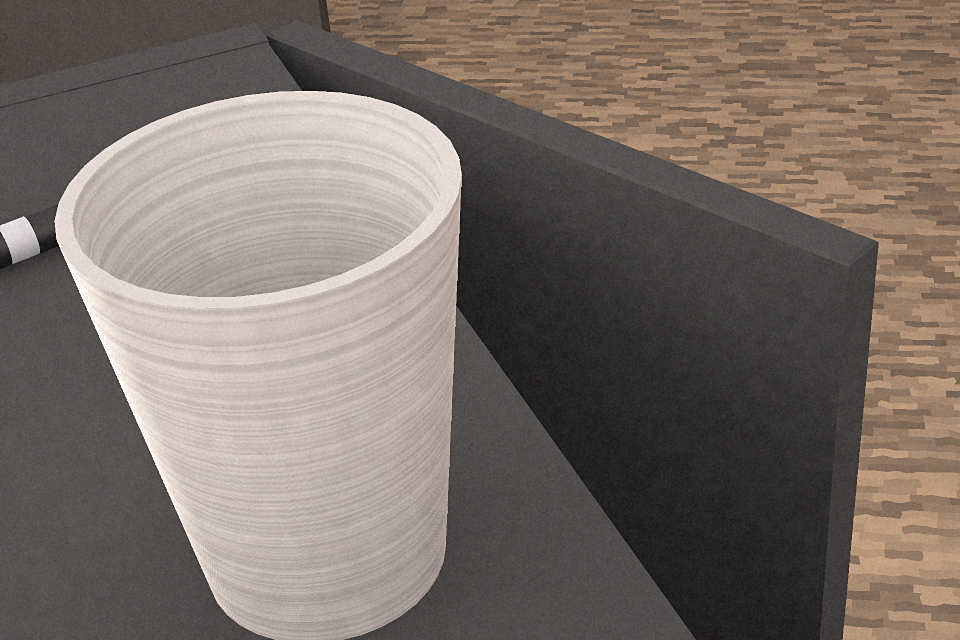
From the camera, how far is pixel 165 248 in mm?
303

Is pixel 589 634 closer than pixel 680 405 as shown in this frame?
Yes

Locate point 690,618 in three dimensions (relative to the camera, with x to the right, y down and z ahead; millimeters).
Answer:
(70, 99, 522)

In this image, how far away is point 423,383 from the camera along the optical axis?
278mm

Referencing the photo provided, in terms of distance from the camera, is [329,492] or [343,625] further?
[343,625]

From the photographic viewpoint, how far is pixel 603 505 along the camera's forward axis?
20.67 inches

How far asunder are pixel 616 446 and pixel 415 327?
0.246 meters

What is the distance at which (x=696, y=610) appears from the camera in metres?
0.517

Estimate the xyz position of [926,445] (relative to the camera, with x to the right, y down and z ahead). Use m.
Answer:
(0.655, 0.184, 2.300)

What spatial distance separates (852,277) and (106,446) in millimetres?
190

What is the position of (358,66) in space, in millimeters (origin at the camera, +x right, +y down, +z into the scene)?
(-39, -82, 504)

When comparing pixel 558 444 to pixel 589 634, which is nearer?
pixel 589 634

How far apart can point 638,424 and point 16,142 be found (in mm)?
211

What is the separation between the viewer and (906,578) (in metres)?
2.093

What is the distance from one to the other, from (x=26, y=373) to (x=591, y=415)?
0.191 metres

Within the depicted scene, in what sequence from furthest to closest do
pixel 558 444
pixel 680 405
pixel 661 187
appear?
pixel 558 444 → pixel 680 405 → pixel 661 187

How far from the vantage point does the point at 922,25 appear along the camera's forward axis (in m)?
3.367

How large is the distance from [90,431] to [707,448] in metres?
0.192

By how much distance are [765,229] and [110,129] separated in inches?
8.05

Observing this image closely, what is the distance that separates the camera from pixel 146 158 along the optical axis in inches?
11.59

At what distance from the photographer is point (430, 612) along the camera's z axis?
31.1cm

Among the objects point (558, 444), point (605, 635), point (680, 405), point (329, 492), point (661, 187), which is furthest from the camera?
point (558, 444)

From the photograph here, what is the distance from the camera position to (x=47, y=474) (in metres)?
0.354
